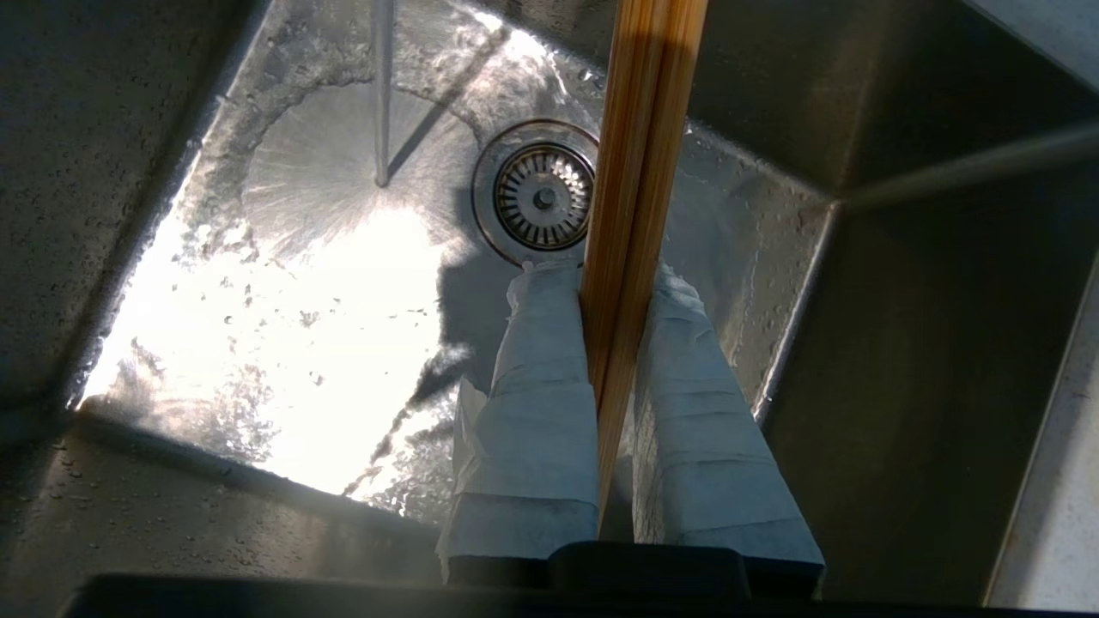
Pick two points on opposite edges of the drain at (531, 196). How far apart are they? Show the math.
True span ≈ 11.3 cm
Edge pixels: (526, 260), (539, 121)
Span in the image = sqrt((539 - 526)^2 + (260 - 121)^2) = 140 px
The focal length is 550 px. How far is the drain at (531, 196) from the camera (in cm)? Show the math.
Distance = focal length * true span / span in the image = 550 * 11.3 / 140 = 44.4 cm
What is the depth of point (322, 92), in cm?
40.3
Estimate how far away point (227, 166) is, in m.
0.386
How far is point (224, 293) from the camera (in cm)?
38.2
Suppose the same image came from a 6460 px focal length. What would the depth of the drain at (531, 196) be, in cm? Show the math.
Distance = focal length * true span / span in the image = 6460 * 11.3 / 140 = 521.4 cm
